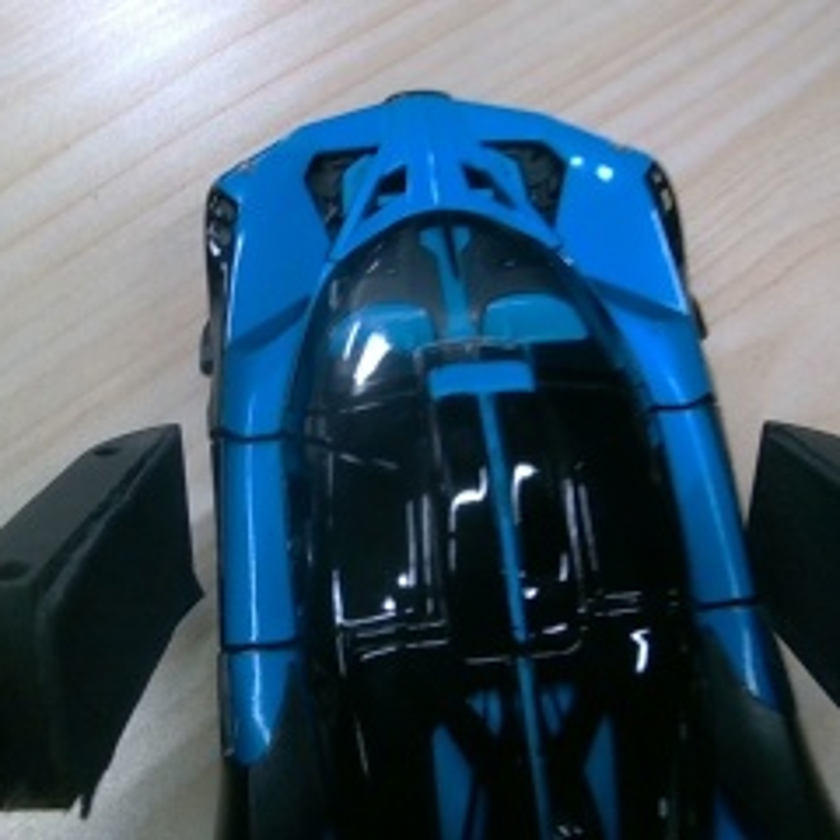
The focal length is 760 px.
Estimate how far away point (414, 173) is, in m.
0.111
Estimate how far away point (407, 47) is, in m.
0.150
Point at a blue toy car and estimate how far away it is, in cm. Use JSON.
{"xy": [502, 673], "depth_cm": 7.4}
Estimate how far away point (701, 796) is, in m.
0.073
